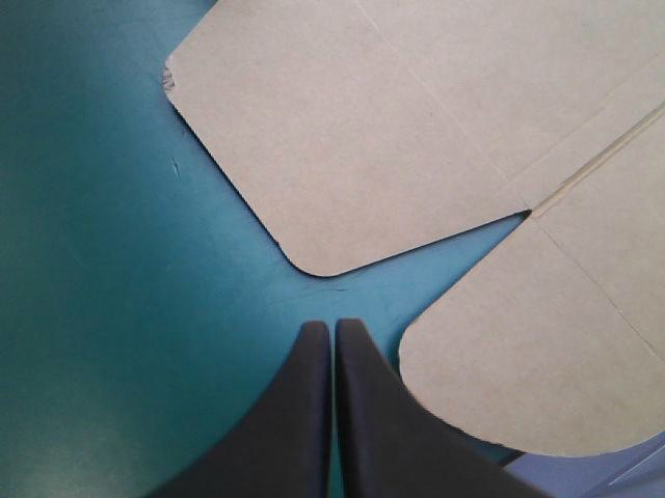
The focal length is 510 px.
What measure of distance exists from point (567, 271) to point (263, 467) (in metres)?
0.185

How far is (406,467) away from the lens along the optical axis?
64mm

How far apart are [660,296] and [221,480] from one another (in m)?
0.213

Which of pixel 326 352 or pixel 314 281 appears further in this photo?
pixel 314 281

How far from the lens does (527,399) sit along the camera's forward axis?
200mm

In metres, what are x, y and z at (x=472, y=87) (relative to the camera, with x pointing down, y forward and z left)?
(-0.062, 0.237, -0.066)

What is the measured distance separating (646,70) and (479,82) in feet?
0.261

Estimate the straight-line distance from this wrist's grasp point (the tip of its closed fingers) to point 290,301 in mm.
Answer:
88

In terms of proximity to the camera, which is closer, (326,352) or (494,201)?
(326,352)

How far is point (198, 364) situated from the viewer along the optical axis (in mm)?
198

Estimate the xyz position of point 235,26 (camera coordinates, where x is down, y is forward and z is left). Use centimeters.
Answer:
(-9.2, 24.0, 4.3)

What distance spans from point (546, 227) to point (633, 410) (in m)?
0.077

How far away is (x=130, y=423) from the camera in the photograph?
0.191 meters

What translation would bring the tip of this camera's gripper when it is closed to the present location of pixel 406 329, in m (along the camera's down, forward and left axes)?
(0.011, 0.085, -0.030)

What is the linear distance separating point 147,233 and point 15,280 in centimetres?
5.2

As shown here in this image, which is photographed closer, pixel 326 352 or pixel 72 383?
pixel 326 352

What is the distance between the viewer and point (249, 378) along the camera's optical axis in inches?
7.77

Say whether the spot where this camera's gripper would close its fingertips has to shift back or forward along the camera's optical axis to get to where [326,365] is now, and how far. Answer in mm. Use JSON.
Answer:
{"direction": "back", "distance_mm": 25}

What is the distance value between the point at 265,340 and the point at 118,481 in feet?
0.230

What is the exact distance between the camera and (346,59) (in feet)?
0.780

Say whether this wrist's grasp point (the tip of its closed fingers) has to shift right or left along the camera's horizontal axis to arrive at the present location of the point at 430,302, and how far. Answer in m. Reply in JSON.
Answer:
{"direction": "right", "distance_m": 0.040}

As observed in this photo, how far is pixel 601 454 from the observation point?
196mm

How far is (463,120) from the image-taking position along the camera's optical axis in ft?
0.760

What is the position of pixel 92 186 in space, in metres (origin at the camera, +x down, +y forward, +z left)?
(-0.016, 0.215, 0.098)

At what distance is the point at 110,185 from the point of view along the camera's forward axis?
0.707 feet
